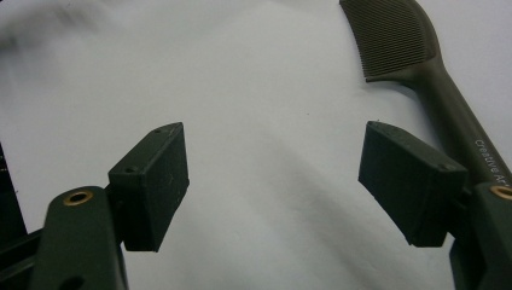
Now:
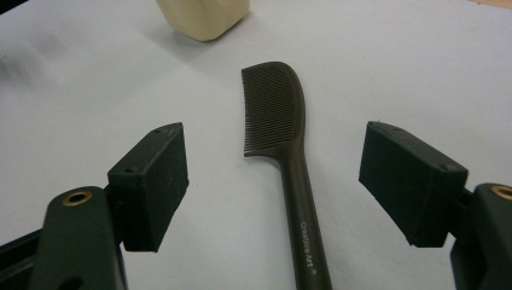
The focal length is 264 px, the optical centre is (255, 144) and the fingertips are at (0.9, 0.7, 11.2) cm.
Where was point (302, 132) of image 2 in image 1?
[438, 51]
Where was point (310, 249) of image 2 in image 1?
[498, 169]
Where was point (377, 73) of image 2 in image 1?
out of view
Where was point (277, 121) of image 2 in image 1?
[400, 45]
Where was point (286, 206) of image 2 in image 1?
[438, 128]
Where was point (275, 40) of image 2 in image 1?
out of view
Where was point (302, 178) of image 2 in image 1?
[455, 97]
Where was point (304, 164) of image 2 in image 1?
[451, 82]
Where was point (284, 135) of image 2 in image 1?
[414, 58]
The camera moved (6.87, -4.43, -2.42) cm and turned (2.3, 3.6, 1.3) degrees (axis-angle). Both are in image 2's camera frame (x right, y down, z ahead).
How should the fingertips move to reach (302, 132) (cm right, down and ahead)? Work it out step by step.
In image 1: (438, 51)
Lens distortion: small
With the camera's turn undone = (438, 51) rotated by (-2.3, -3.6, -1.3) degrees = (410, 62)
Parallax in x = 410 - 302 = 108 px
Pixels from centre = 410 - 255 = 155 px
Depth = (focal length * move right - pixels from centre * move ahead) / parallax = (264 * 6.87 - 155 * (-2.42)) / 108 = (1813.68 - (-375.1)) / 108 = 2188.78 / 108 = 20.3 cm
Right of the camera = (x - centre x) * depth / focal length = (302 - 255) * 20.3 / 264 = 3.6 cm
Down from the camera = (y - centre y) * depth / focal length = (132 - 144) * 20.3 / 264 = -0.9 cm
From the fingertips = (right, down, depth) - fingertips = (3.6, -0.9, 20.3) - (0.9, 0.7, 11.2) = (2.7, -1.6, 9.1) cm
Would the fingertips close on that exact spot? no
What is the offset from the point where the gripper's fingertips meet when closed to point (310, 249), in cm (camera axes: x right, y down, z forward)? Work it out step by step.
In image 1: (498, 169)
Lens distortion: small
With the camera's turn undone = (498, 169) rotated by (-2.3, -3.6, -1.3) degrees = (470, 173)
Parallax in x = 470 - 310 = 160 px
Pixels from centre = 470 - 255 = 215 px
Depth = (focal length * move right - pixels from centre * move ahead) / parallax = (264 * 6.87 - 215 * (-2.42)) / 160 = (1813.68 - (-520.3)) / 160 = 2333.98 / 160 = 14.6 cm
Right of the camera = (x - centre x) * depth / focal length = (310 - 255) * 14.6 / 264 = 3.0 cm
Down from the camera = (y - centre y) * depth / focal length = (249 - 144) * 14.6 / 264 = 5.8 cm
From the fingertips = (right, down, depth) - fingertips = (3.0, 5.8, 14.6) - (0.9, 0.7, 11.2) = (2.1, 5.1, 3.4) cm
Would the fingertips close on that exact spot? no
